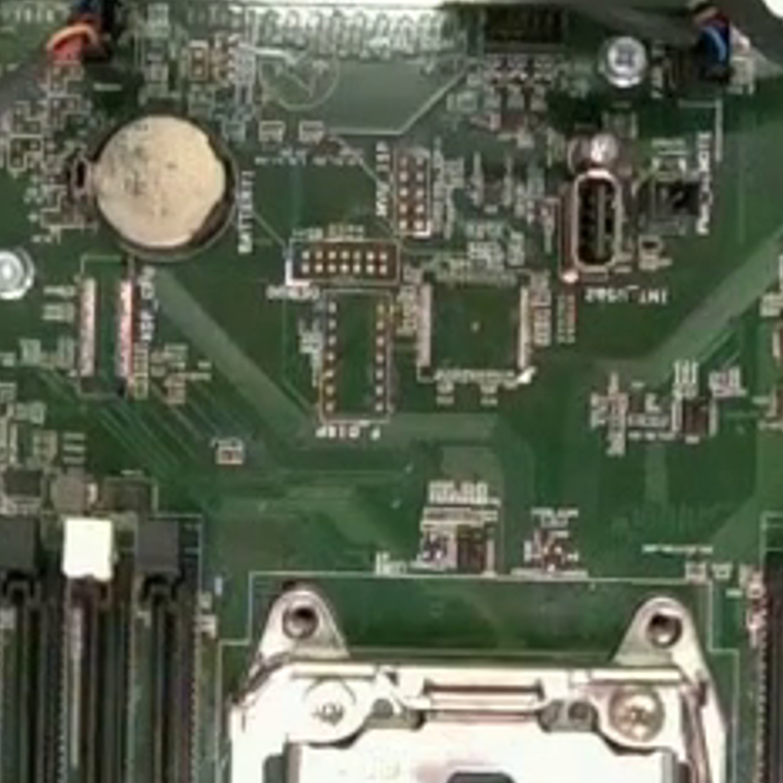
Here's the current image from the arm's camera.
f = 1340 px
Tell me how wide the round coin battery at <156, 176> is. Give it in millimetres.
Approximately 21 mm.
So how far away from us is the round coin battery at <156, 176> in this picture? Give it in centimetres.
Looks like 20.2 cm.
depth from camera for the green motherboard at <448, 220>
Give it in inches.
Around 8.2 in.
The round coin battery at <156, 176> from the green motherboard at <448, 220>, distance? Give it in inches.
That's roughly 1.8 in.
